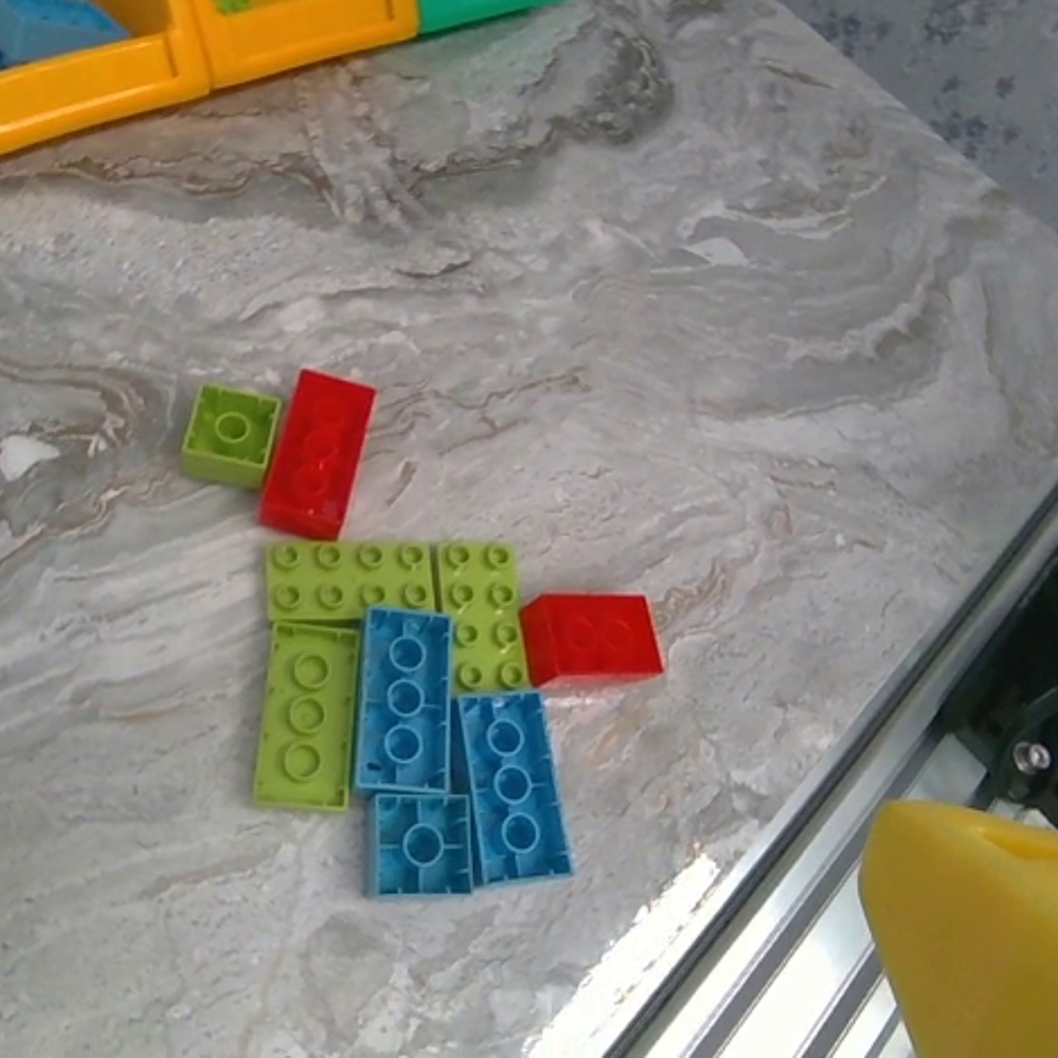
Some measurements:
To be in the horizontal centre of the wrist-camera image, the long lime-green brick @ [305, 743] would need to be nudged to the right.
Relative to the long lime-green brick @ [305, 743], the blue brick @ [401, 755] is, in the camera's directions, 33 millimetres to the right, 5 millimetres down and 3 millimetres forward.
